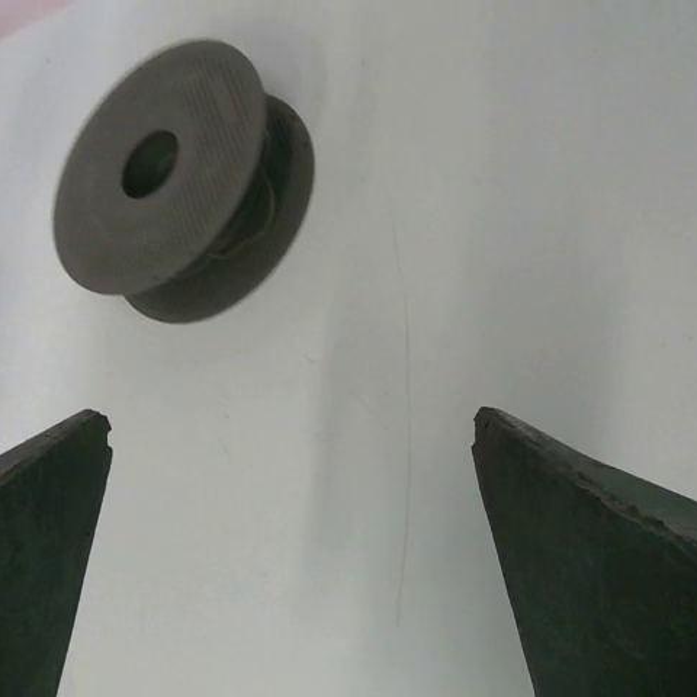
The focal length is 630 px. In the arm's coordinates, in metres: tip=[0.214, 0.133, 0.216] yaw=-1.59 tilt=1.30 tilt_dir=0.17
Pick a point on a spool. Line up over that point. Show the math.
Spool: pixel (186, 177)
Where the gripper would land: (517, 506)
Offset right in the image ≈ -0.169 m
Offset up in the image ≈ 0.216 m
Image right, in the arm's axes = (cos(yaw), sin(yaw)) = (cos(-1.59), sin(-1.59)) = (-0.019, -1.000)
Image up, in the arm's axes = (-sin(yaw), cos(yaw)) = (1.000, -0.019)
Move = offset right × image right + offset up × image up = -0.169 × (-0.019, -1.000) + 0.216 × (1.000, -0.019) = (0.219, 0.165) m
New position = tip + move = (0.214, 0.133) + (0.219, 0.165) = (0.433, 0.298) m
Length of the move = √(0.219² + 0.165²) = 0.274 m
Already lined up (within 0.02 m)? 0.274 ≥ 0.02, so no
